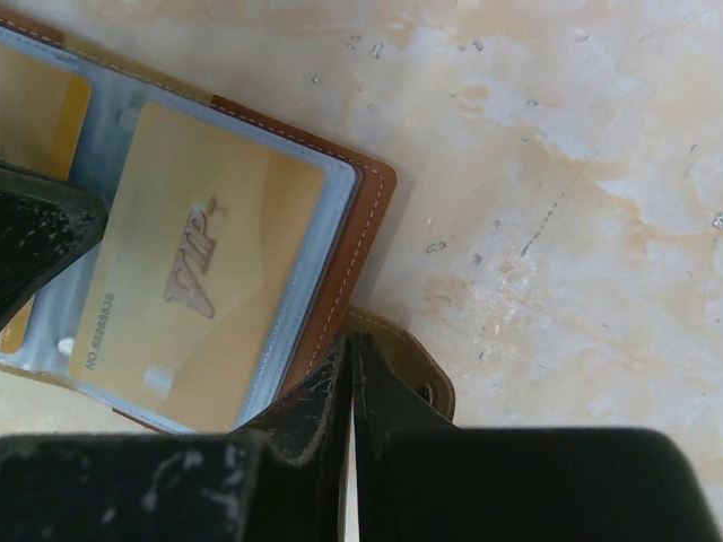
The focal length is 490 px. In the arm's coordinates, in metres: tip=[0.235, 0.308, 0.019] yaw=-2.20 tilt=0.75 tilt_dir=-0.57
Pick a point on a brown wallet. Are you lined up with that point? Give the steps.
Brown wallet: pixel (336, 318)
Where the gripper would land if lowered vertically: (355, 337)
Gap right in the image ≈ -0.005 m
Gap up in the image ≈ 0.007 m
Image right, in the arm's axes = (cos(yaw), sin(yaw)) = (cos(-2.20), sin(-2.20)) = (-0.589, -0.808)
Image up, in the arm's axes = (-sin(yaw), cos(yaw)) = (0.808, -0.589)
Move = gap right × image right + gap up × image up = -0.005 × (-0.589, -0.808) + 0.007 × (0.808, -0.589) = (0.009, 0.000) m
Goal = tip + move = (0.235, 0.308) + (0.009, 0.000) = (0.244, 0.308) m
Distance to move = √(0.009² + 0.000²) = 0.009 m
Lined up (within 0.02 m)? 0.009 < 0.02, so yes
